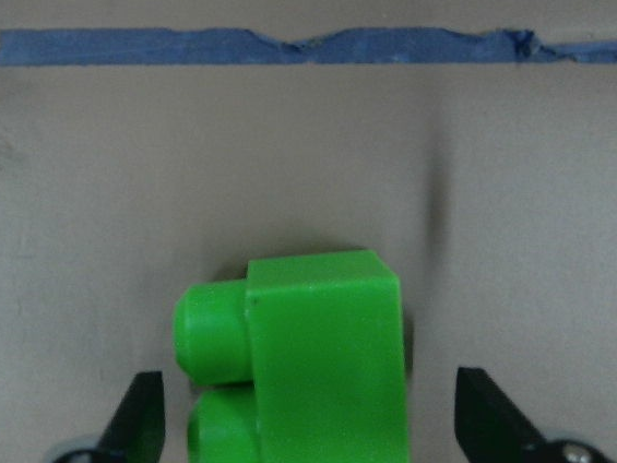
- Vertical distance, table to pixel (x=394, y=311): 1.3 inches
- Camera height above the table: 6.0 inches
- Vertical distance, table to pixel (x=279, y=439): 1.3 inches
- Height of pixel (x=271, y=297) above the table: 1.3 inches
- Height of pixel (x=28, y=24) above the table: 0.0 inches
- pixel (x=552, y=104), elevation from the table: 0.0 inches
